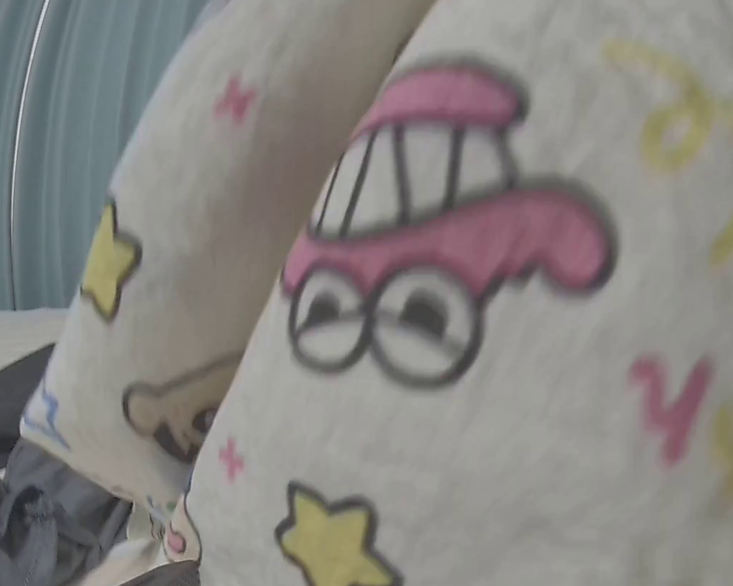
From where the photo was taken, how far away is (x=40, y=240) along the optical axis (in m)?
1.08

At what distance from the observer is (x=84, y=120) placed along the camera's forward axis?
1.11 metres

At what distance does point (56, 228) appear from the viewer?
3.635ft

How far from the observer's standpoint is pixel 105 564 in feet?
0.47
